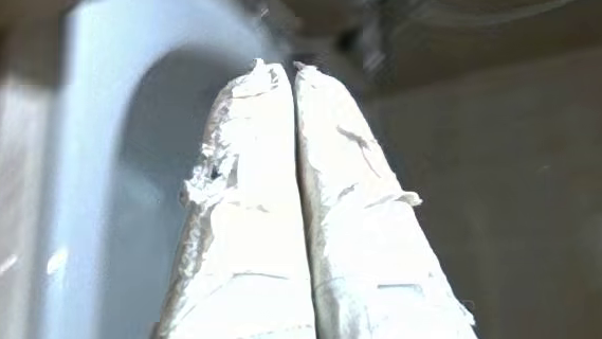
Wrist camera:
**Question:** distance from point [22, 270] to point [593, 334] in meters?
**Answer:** Point [22, 270] and point [593, 334] are 0.835 m apart.

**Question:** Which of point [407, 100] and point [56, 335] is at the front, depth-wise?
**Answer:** The nearer to the camera, of point [407, 100] and point [56, 335], is point [56, 335].

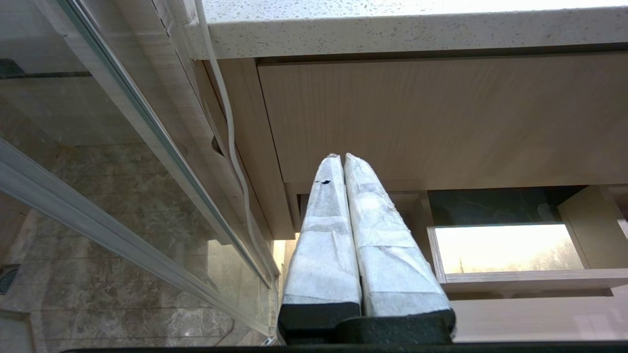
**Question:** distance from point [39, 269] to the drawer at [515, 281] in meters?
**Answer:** Point [39, 269] and the drawer at [515, 281] are 1.322 m apart.

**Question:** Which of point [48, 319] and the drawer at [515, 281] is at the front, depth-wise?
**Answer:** The nearer to the camera, of point [48, 319] and the drawer at [515, 281], is the drawer at [515, 281].

